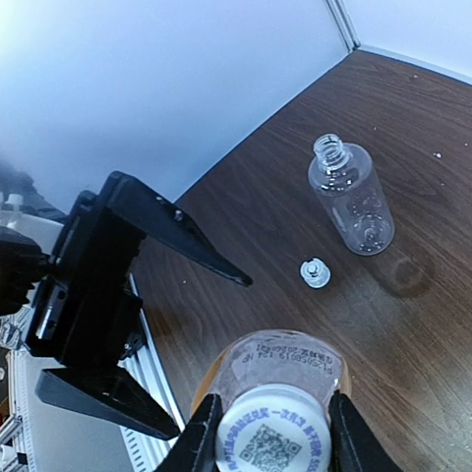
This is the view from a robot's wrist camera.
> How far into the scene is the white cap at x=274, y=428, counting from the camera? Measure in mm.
70
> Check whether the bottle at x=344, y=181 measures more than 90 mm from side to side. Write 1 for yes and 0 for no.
0
